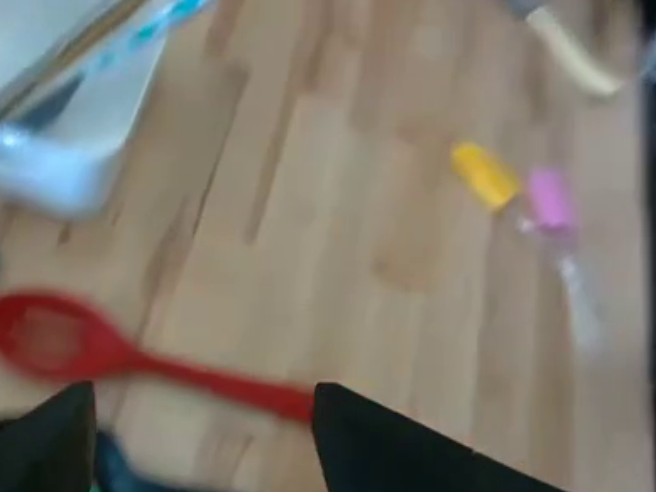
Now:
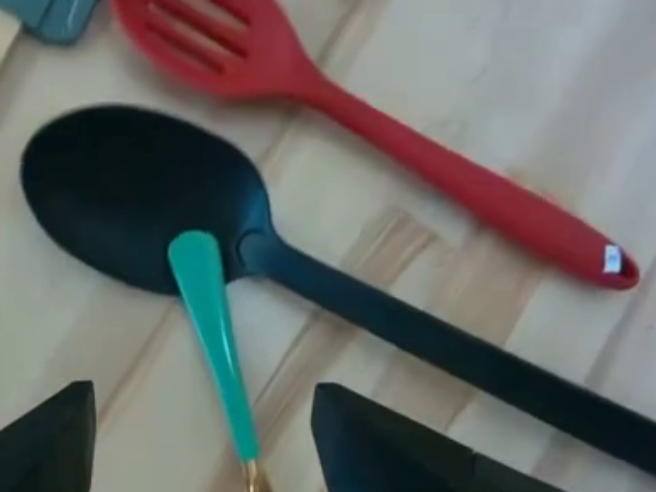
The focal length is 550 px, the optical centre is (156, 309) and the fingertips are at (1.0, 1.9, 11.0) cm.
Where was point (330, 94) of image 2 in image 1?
[150, 358]
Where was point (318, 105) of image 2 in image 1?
[144, 366]
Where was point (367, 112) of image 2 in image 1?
[180, 362]
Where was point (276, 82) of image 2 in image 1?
[111, 360]
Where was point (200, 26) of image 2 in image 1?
[50, 336]
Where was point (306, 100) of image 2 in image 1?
[135, 365]
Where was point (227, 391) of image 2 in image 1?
out of view
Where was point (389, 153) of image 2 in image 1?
[199, 389]
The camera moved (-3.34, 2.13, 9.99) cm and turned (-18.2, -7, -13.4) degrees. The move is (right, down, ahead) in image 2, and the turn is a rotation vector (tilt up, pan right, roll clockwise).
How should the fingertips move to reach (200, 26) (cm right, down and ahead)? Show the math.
In image 1: (50, 336)
Lens distortion: small
Without the rotation = (50, 336) rotated by (18.2, 7, 13.4) degrees = (133, 142)
Shift in y = 142 − 26 = 116 px
Pixels from centre = 142 − 309 = -167 px
Depth = (focal length × move down − pixels from centre × move ahead) ÷ shift = (550 × 2.13 − (-167) × 9.99) ÷ 116 = (1171.5 − (-1668.33)) ÷ 116 = 2839.83 ÷ 116 = 24.5 cm
Right of the camera = (x − centre x) × depth ÷ focal length = (200 − 156) × 24.5 ÷ 550 = 2.0 cm
Down from the camera = (y − centre y) × depth ÷ focal length = (26 − 309) × 24.5 ÷ 550 = -12.6 cm
Offset = (right, down, depth) − fingertips = (2.0, -12.6, 24.5) − (1.0, 1.9, 11.0) = (1.0, -14.5, 13.5) cm
Between the fingers? no
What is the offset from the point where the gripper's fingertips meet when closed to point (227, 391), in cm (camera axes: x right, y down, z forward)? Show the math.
In image 1: out of view, so can't triangulate
Depth by eye ≈ 23.2 cm
Right of the camera = (x − centre x) × depth ÷ focal length = (227 − 156) × 23.2 ÷ 550 = 3.0 cm
Down from the camera = (y − centre y) × depth ÷ focal length = (391 − 309) × 23.2 ÷ 550 = 3.5 cm
Offset = (right, down, depth) − fingertips = (3.0, 3.5, 23.2) − (1.0, 1.9, 11.0) = (2.0, 1.6, 12.2) cm
Between the fingers? no
